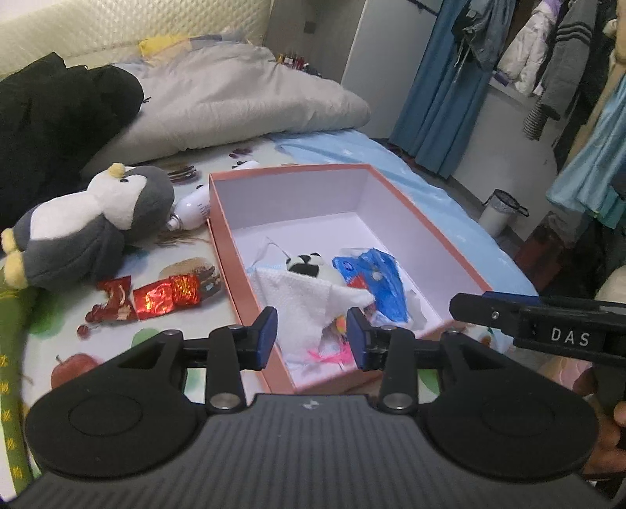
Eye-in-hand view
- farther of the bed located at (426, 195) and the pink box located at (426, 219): the bed
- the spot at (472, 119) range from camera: 1863 mm
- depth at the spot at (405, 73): 1932 mm
